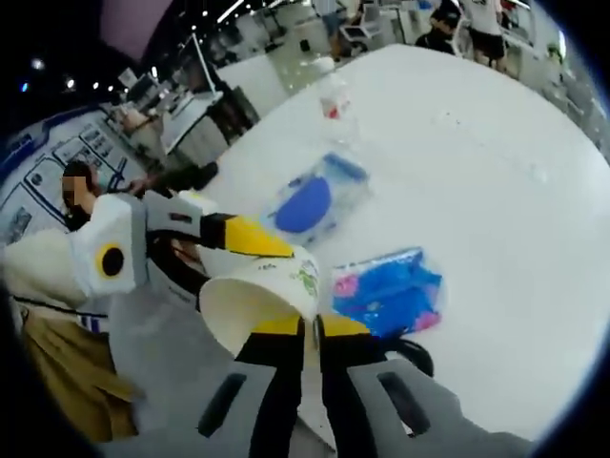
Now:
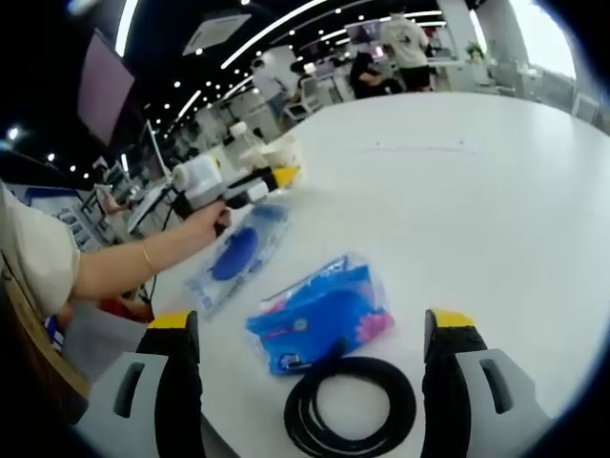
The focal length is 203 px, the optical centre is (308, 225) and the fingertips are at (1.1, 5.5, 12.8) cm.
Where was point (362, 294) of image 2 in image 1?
[427, 293]
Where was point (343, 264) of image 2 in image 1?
[415, 256]
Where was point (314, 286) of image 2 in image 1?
[387, 271]
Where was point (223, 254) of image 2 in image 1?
[289, 200]
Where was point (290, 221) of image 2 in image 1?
[367, 188]
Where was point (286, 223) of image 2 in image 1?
[362, 188]
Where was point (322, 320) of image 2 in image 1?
[394, 308]
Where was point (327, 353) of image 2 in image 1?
[391, 332]
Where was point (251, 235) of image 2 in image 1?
[323, 188]
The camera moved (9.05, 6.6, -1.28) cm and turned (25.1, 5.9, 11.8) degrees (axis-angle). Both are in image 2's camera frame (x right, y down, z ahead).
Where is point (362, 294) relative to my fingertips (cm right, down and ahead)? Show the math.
Match in image 1: (427, 293)
Lens distortion: too large to triangulate
Depth ≈ 17.1 cm
Right of the camera ≈ 4.8 cm
Down from the camera ≈ 6.3 cm
Offset = (right, down, depth) − fingertips = (4.8, 6.3, 17.1) − (1.1, 5.5, 12.8) = (3.7, 0.8, 4.3) cm
Between the fingers? no
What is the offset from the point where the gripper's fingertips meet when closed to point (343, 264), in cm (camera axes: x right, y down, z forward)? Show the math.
Match in image 1: (415, 256)
Lens distortion: too large to triangulate
Depth ≈ 21.6 cm
Right of the camera ≈ 3.8 cm
Down from the camera ≈ 4.3 cm
Offset = (right, down, depth) − fingertips = (3.8, 4.3, 21.6) − (1.1, 5.5, 12.8) = (2.7, -1.2, 8.8) cm
Between the fingers? no
